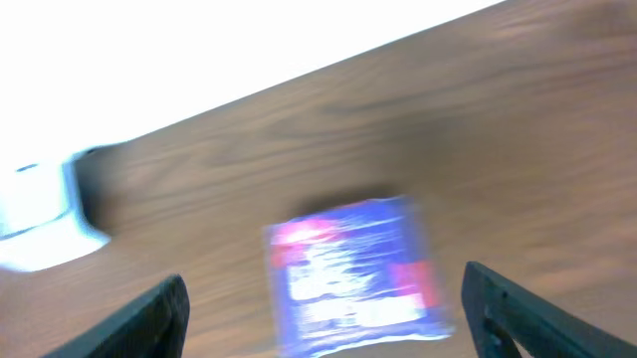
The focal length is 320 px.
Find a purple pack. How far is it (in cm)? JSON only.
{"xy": [352, 281], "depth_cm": 27.8}
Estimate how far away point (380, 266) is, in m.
0.277
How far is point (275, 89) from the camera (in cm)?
46.6
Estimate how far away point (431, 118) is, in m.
0.383
